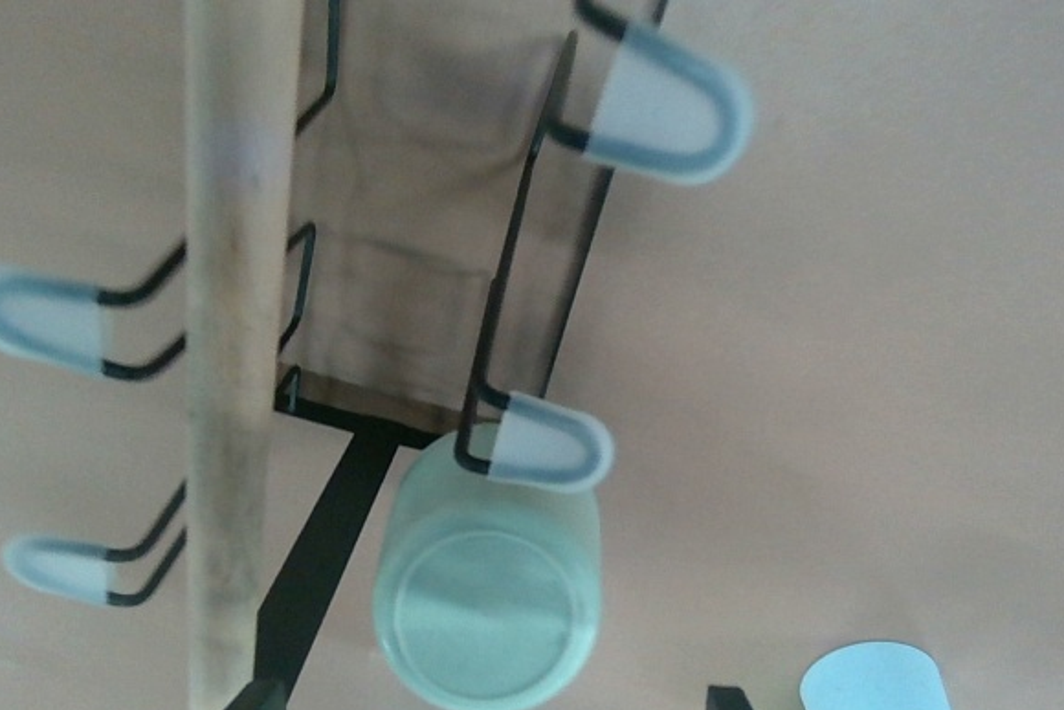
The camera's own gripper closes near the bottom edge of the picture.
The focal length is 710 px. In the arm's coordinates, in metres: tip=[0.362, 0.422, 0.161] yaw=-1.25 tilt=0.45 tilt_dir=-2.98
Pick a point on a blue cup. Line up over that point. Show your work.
Blue cup: pixel (487, 582)
Where the gripper would land: (524, 556)
Offset right in the picture ~ -0.011 m
Offset up in the picture ~ -0.008 m
Picture right, in the arm's axes = (cos(yaw), sin(yaw)) = (cos(-1.25), sin(-1.25)) = (0.315, -0.949)
Picture up, in the arm's axes = (-sin(yaw), cos(yaw)) = (0.949, 0.315)
Move = offset right * picture right + offset up * picture up = -0.011 * (0.315, -0.949) + (-0.008) * (0.949, 0.315) = (-0.011, 0.008) m
Target = tip + move = (0.362, 0.422) + (-0.011, 0.008) = (0.351, 0.430) m
Length of the move = sqrt((-0.011)**2 + 0.008**2) = 0.014 m
Already lined up (within 0.02 m)? 0.014 < 0.02, so yes
